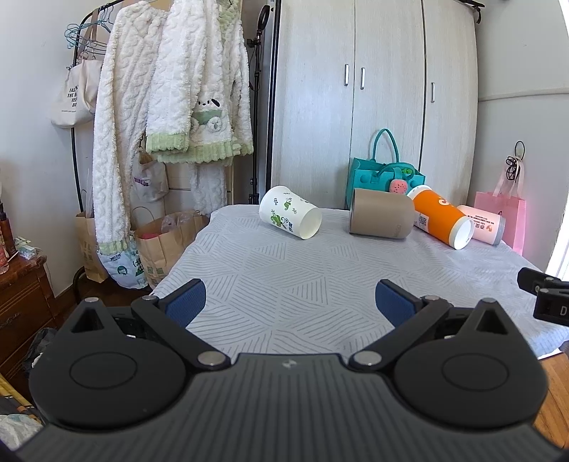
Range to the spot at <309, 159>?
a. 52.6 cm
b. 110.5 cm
b
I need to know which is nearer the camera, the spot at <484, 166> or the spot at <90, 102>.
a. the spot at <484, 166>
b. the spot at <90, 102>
b
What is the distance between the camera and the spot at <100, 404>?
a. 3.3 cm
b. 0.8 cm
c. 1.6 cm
a
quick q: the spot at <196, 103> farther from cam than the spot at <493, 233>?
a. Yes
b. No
a
